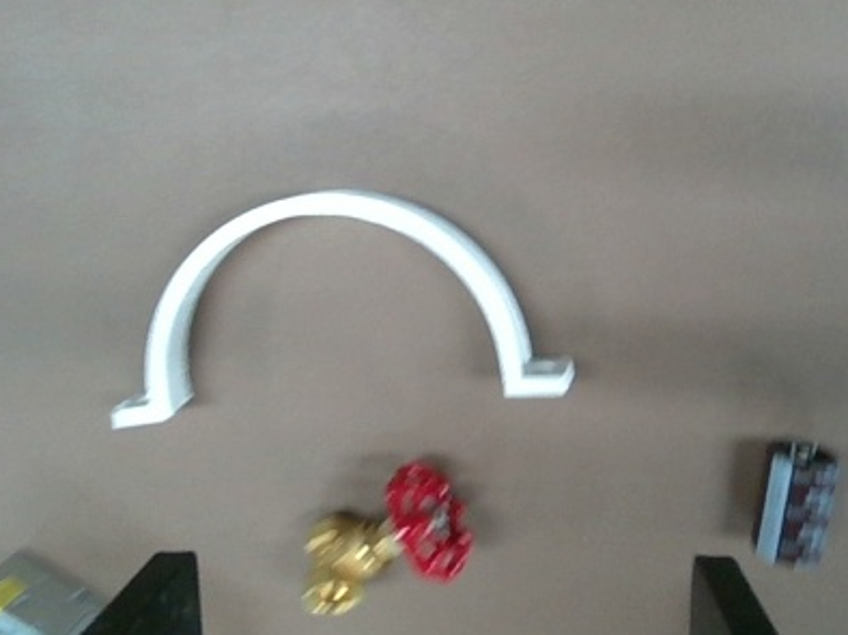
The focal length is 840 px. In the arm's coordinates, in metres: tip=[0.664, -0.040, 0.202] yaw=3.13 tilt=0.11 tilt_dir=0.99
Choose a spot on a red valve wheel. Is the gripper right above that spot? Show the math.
Red valve wheel: pixel (427, 513)
Going straight down, the gripper lands at: (498, 358)
Offset right in the image ≈ -0.031 m
Offset up in the image ≈ -0.064 m
Image right, in the arm's axes = (cos(yaw), sin(yaw)) = (cos(3.13), sin(3.13)) = (-1.000, 0.012)
Image up, in the arm's axes = (-sin(yaw), cos(yaw)) = (-0.012, -1.000)
Move = offset right * image right + offset up * image up = -0.031 * (-1.000, 0.012) + (-0.064) * (-0.012, -1.000) = (0.032, 0.064) m
Goal = tip + move = (0.664, -0.040) + (0.032, 0.064) = (0.696, 0.024) m
Length of the move = sqrt(0.032^2 + 0.064^2) = 0.072 m
Lined up (within 0.02 m)? 0.072 >= 0.02, so no
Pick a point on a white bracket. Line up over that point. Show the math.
White bracket: pixel (530, 375)
Going straight down, the gripper lands at: (498, 358)
Offset right in the image ≈ 0.013 m
Offset up in the image ≈ -0.008 m
Image right, in the arm's axes = (cos(yaw), sin(yaw)) = (cos(3.13), sin(3.13)) = (-1.000, 0.012)
Image up, in the arm's axes = (-sin(yaw), cos(yaw)) = (-0.012, -1.000)
Move = offset right * image right + offset up * image up = 0.013 * (-1.000, 0.012) + (-0.008) * (-0.012, -1.000) = (-0.013, 0.008) m
Goal = tip + move = (0.664, -0.040) + (-0.013, 0.008) = (0.651, -0.032) m
Length of the move = sqrt((-0.013)^2 + 0.008^2) = 0.015 m
Lined up before the move (within 0.02 m)? 0.015 < 0.02, so yes
